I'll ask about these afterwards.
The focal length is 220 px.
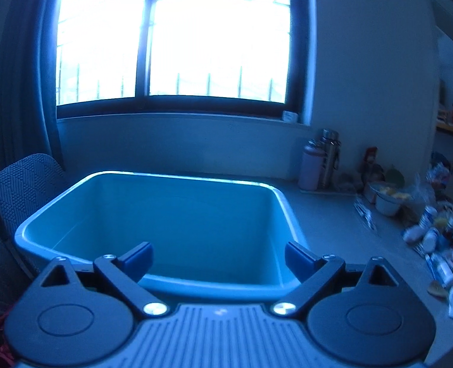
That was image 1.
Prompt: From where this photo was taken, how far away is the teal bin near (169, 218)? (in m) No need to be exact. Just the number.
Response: 0.36

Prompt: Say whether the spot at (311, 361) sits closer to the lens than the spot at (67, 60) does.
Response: yes

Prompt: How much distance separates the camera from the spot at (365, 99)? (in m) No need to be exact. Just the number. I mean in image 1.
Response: 0.79

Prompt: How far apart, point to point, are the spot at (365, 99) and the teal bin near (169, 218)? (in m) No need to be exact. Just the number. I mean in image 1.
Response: 0.94

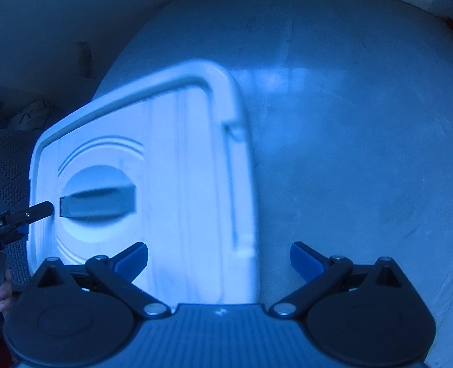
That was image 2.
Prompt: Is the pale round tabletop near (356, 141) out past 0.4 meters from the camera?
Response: no

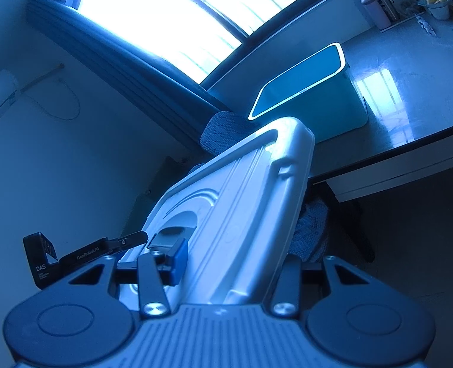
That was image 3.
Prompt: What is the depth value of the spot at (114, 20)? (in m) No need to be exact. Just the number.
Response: 1.17

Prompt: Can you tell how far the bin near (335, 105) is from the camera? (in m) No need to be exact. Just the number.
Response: 0.45

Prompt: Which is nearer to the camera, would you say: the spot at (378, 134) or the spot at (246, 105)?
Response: spot at (378, 134)

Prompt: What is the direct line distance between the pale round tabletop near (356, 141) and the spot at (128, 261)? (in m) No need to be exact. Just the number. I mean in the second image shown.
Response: 0.23

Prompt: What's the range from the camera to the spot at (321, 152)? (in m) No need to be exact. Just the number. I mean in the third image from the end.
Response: 0.78

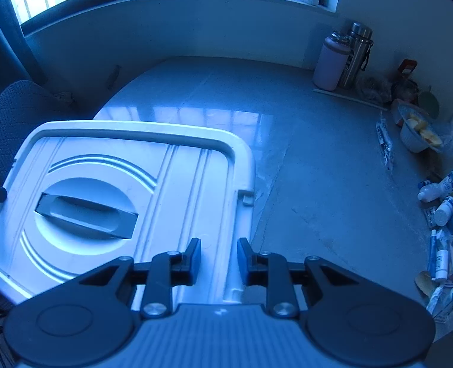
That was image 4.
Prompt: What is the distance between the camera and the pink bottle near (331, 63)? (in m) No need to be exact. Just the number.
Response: 0.53

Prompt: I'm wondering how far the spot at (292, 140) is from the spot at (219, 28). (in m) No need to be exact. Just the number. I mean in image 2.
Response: 0.20

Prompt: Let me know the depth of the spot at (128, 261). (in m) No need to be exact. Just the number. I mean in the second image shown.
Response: 0.10

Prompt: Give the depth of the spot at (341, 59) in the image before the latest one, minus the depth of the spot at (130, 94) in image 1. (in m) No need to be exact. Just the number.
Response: -0.54

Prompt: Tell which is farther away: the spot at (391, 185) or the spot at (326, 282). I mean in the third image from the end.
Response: spot at (391, 185)

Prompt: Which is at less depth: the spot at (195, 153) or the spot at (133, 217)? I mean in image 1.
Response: spot at (133, 217)

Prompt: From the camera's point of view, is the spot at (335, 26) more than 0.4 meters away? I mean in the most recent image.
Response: yes

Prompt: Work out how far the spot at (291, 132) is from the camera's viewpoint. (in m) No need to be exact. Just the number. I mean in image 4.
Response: 0.49

